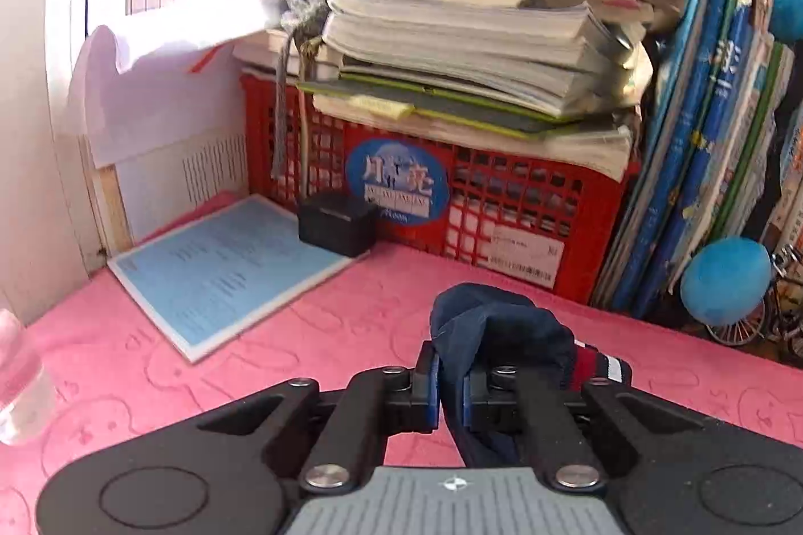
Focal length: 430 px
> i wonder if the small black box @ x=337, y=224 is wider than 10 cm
No
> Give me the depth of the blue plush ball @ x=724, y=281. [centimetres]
Approx. 26.5 cm
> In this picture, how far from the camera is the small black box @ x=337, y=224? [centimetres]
Approx. 34.5 cm
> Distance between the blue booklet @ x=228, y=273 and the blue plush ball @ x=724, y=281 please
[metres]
Approx. 0.377 m
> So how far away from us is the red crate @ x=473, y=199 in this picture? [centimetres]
Approx. 34.1 cm
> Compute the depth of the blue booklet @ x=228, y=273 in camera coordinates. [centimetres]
Approx. 30.5 cm
